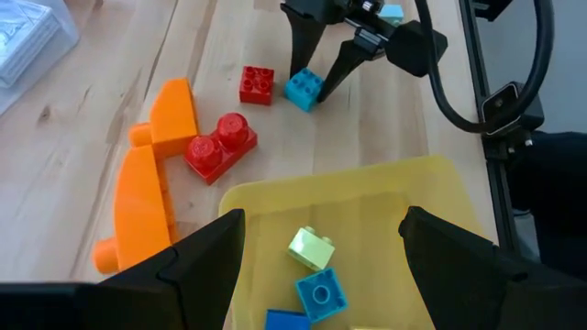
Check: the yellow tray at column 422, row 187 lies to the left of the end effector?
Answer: no
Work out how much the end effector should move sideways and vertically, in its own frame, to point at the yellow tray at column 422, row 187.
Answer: right: 11.3 cm, down: 6.2 cm
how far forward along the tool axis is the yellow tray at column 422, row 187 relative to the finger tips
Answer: 17.2 cm
